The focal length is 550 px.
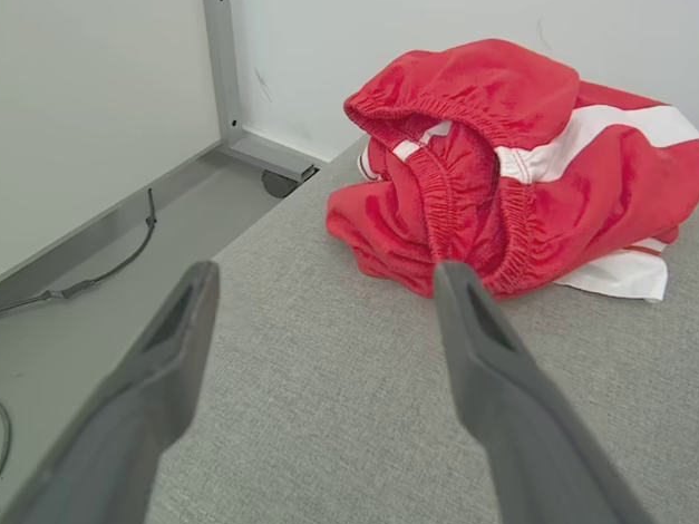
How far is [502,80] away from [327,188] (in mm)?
143

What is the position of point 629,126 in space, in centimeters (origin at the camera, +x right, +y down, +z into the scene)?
(16.9, -8.2, 33.5)

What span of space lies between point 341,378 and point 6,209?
578 millimetres

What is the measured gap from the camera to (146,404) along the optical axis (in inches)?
2.99

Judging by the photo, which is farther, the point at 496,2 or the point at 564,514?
the point at 496,2

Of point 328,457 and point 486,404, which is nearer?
point 486,404

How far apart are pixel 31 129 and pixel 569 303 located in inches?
25.17

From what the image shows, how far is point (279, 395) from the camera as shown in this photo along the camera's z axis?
0.943 feet

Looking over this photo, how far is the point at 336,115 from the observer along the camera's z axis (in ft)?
2.787

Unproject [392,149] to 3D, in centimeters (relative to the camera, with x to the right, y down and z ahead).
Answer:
(2.7, -7.2, 35.1)

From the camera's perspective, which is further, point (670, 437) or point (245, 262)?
point (245, 262)

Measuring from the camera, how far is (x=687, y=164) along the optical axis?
0.337 metres

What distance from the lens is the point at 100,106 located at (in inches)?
28.12

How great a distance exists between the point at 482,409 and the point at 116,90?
0.766 meters

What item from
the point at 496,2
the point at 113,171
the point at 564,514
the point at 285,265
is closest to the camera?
the point at 564,514

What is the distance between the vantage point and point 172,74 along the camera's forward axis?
793 millimetres

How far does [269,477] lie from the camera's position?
26.2 cm

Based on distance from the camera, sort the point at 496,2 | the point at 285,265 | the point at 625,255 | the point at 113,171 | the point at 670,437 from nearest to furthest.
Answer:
the point at 670,437 → the point at 625,255 → the point at 285,265 → the point at 496,2 → the point at 113,171

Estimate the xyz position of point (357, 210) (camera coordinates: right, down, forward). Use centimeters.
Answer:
(0.4, -3.0, 31.4)

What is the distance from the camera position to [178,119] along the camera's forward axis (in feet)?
2.760

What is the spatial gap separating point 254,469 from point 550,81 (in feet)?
0.951

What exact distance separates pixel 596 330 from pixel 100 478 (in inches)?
11.35

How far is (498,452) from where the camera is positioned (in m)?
0.086
